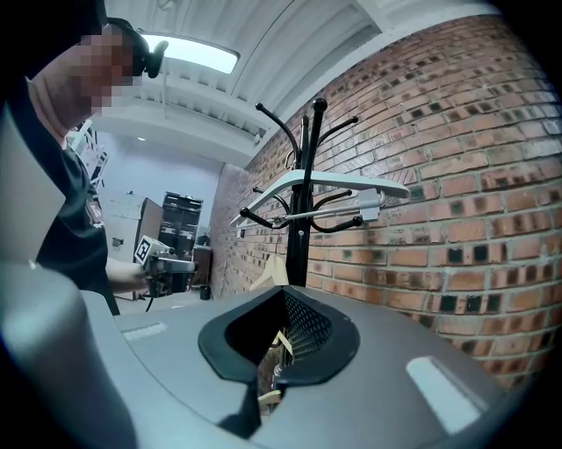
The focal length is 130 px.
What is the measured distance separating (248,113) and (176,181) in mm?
3468

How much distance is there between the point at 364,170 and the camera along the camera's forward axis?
443 mm

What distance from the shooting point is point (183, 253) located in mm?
3544

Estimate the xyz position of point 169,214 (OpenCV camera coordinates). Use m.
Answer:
(-3.420, -0.225, 3.310)

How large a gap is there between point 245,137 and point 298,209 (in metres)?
1.992

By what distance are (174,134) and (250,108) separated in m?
1.080

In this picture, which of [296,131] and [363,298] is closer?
[363,298]

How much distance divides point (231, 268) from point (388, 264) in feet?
5.336

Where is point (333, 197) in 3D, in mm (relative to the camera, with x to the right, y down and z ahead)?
(155, -72, 377)

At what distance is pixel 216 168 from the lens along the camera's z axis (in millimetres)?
4032

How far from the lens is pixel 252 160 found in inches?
69.95

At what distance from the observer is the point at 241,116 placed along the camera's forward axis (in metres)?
1.351

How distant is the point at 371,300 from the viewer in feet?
1.118

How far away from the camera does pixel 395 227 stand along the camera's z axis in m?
0.331

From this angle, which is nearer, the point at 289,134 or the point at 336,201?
the point at 289,134

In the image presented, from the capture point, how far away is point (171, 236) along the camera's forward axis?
336.2 centimetres

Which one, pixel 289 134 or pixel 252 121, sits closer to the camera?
pixel 289 134

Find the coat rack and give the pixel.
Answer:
(299, 219)
